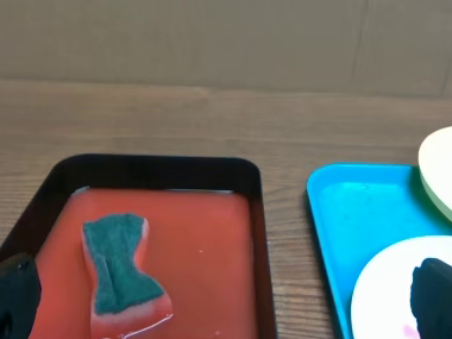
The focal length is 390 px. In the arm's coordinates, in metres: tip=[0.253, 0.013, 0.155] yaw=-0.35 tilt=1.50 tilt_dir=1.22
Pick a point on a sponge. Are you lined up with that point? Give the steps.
Sponge: at (132, 305)
Spot straight below the gripper: below the image
Error right in the image ≈ -0.054 m
Error up in the image ≈ 0.091 m
Image right, in the arm's axes = (cos(yaw), sin(yaw)) = (cos(-0.35), sin(-0.35)) = (0.939, -0.343)
Image up, in the arm's axes = (-sin(yaw), cos(yaw)) = (0.343, 0.939)
Move = error right · image right + error up · image up = -0.054 · (0.939, -0.343) + 0.091 · (0.343, 0.939) = (-0.019, 0.104) m
New position = tip + move = (0.253, 0.013) + (-0.019, 0.104) = (0.234, 0.117) m
Distance to move = √((-0.019)² + 0.104²) = 0.106 m
Lined up (within 0.02 m)? 0.106 ≥ 0.02, so no
